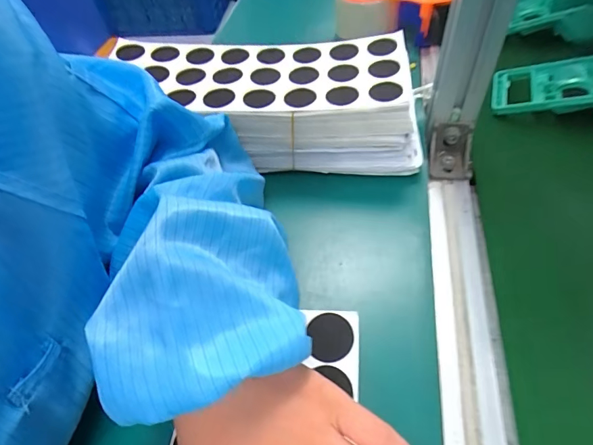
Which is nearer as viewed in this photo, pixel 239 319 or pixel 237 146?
pixel 239 319

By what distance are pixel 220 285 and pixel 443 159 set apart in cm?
28.7

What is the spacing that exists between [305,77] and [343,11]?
297mm

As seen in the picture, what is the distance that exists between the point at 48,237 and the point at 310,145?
23.0cm

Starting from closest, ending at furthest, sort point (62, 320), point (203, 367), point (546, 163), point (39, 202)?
point (203, 367) < point (39, 202) < point (62, 320) < point (546, 163)

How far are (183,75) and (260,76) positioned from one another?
82 mm

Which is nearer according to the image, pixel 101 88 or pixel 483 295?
pixel 101 88

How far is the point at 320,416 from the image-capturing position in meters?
0.177

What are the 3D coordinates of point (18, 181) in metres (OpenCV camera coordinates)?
(-0.131, -0.019, 0.184)

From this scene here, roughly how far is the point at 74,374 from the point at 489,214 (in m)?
0.590

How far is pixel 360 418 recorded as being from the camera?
180mm

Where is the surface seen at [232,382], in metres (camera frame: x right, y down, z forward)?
(-0.027, 0.066, 0.161)

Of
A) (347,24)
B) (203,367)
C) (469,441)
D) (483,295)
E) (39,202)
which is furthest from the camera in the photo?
(347,24)

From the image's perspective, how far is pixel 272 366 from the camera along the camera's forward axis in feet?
0.555

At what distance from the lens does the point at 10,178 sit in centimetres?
18.3

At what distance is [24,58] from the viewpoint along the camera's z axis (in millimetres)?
182

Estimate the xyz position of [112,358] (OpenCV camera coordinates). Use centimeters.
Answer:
(-7.9, 5.9, 16.7)

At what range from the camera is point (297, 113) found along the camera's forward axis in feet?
1.110

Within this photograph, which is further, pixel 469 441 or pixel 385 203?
pixel 385 203

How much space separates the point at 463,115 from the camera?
1.239ft

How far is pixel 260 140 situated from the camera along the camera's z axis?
365mm

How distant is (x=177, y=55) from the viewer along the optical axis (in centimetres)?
40.7

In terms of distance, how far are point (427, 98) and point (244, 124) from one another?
0.233 meters
